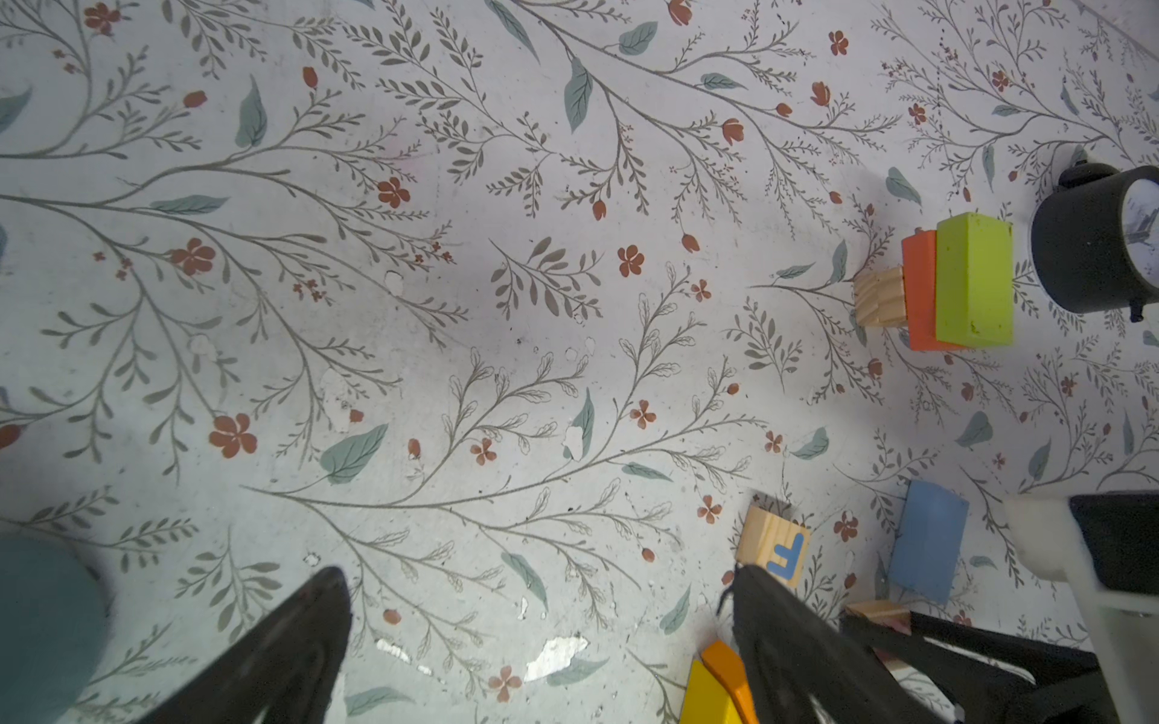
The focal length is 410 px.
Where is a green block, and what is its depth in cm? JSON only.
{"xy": [975, 239], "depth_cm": 20.4}
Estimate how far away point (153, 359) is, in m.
0.176
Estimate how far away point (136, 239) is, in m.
0.178
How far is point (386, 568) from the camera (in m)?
0.189
